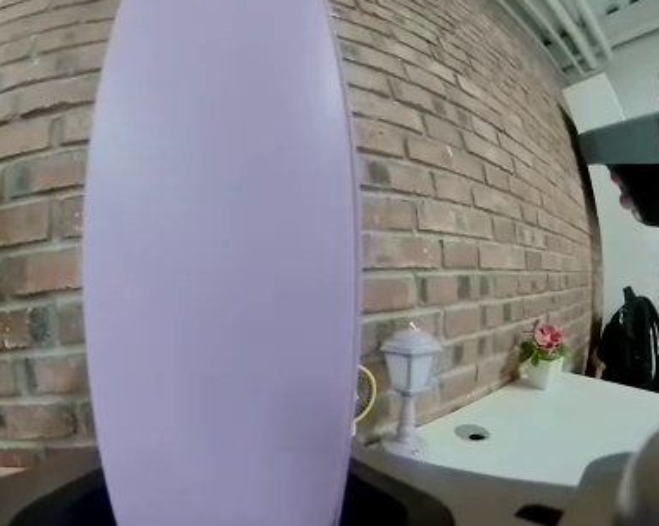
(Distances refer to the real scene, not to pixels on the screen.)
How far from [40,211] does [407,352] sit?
1.492 ft

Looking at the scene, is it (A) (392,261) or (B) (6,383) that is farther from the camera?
(A) (392,261)

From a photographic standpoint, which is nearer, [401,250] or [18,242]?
[18,242]

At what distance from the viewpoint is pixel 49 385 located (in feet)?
0.496

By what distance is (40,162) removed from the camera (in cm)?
17.7

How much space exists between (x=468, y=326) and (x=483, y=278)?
4.14 inches

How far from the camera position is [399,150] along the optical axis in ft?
1.417

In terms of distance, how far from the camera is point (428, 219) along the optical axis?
448 millimetres

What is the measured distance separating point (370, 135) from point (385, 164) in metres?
0.049

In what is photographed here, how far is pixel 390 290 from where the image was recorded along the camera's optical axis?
1.277 ft

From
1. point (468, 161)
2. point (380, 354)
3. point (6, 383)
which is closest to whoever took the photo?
point (6, 383)

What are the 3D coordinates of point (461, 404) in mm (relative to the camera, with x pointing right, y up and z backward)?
(276, -260, -472)

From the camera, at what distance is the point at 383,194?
402mm

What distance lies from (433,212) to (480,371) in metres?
0.331

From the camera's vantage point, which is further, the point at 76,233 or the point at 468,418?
the point at 468,418

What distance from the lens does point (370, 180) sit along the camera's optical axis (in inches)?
15.42

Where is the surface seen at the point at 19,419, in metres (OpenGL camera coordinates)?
(-0.337, -0.167, -0.120)

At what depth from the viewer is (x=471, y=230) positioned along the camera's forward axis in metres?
0.513

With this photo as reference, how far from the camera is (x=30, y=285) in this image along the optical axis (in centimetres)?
15.8

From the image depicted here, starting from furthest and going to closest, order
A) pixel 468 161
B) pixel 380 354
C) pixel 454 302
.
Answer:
pixel 468 161 > pixel 454 302 > pixel 380 354

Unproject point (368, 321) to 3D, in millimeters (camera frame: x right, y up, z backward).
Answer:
(55, -79, -364)

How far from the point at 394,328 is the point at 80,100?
520mm

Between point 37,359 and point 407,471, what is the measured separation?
343 millimetres
